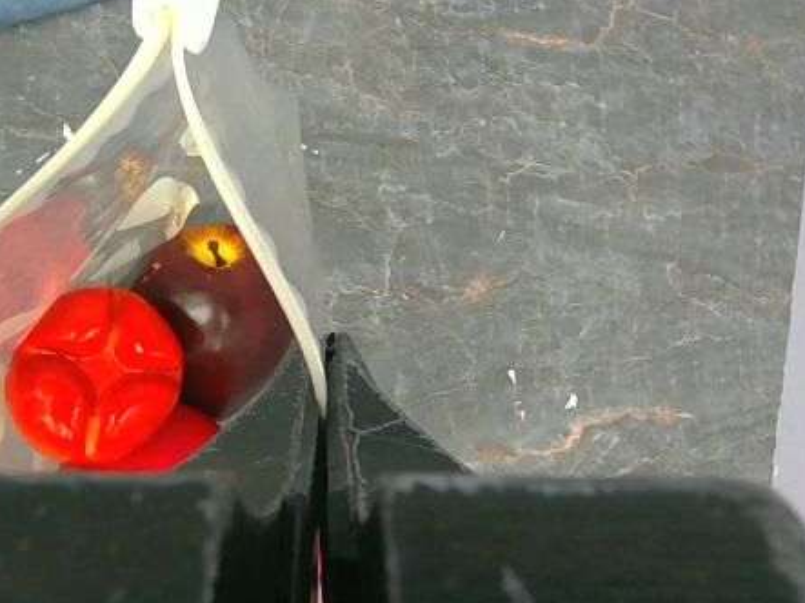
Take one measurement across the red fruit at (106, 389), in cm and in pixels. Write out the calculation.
Physical size ≈ 3.6 cm
Opposite edges: (38, 321), (151, 434)
Apparent size = √((151 − 38)² + (434 − 321)²) = 160 px
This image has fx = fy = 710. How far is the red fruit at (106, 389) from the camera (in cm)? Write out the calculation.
Depth = focal length × physical size / apparent size = 710 × 3.6 / 160 = 16.0 cm
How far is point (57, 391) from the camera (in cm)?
15.2
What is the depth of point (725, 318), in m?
0.500
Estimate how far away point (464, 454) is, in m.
0.409
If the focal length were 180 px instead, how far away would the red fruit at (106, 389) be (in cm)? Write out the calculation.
Depth = focal length × physical size / apparent size = 180 × 3.6 / 160 = 4.0 cm
